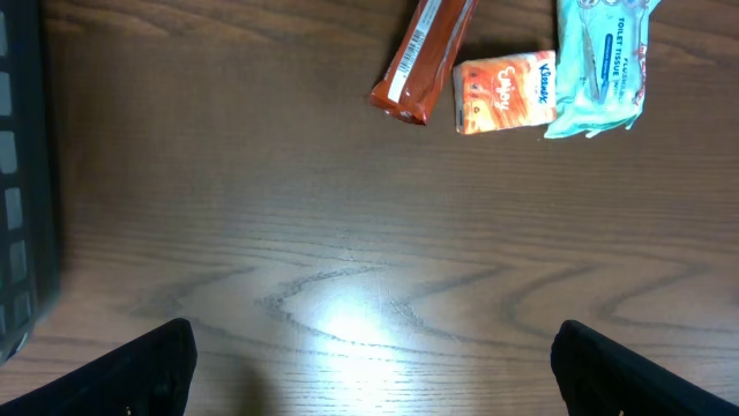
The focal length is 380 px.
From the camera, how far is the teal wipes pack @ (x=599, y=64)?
about 10.8 inches
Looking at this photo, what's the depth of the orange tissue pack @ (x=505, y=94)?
about 11.0 inches
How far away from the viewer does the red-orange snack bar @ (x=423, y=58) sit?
about 10.8 inches
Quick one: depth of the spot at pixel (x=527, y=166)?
about 12.6 inches
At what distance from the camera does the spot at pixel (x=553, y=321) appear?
about 13.6 inches
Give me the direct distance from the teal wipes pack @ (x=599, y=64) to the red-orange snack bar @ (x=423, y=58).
about 5.1 inches
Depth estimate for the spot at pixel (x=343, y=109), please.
about 11.9 inches
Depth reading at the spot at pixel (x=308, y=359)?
about 13.1 inches
